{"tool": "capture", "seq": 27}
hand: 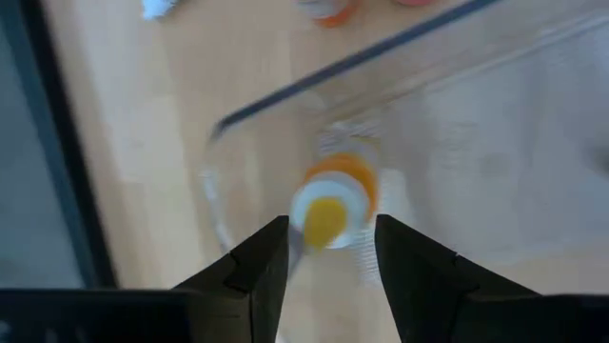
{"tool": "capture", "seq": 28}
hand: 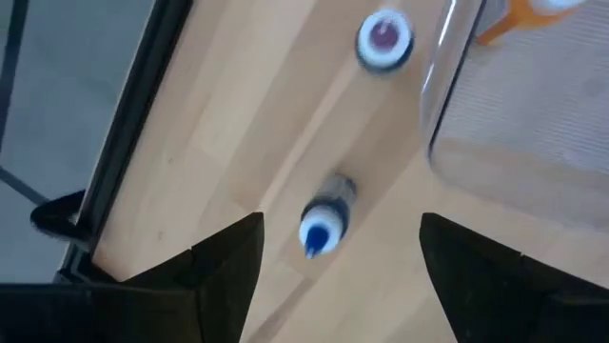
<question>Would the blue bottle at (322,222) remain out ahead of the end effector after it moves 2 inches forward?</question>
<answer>Yes</answer>
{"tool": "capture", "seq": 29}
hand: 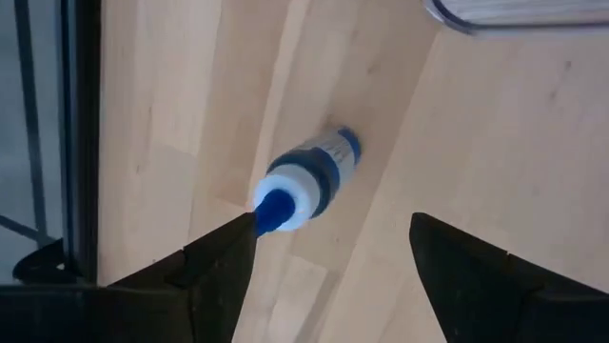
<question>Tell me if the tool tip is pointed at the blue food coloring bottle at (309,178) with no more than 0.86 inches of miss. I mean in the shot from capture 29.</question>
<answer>Yes</answer>
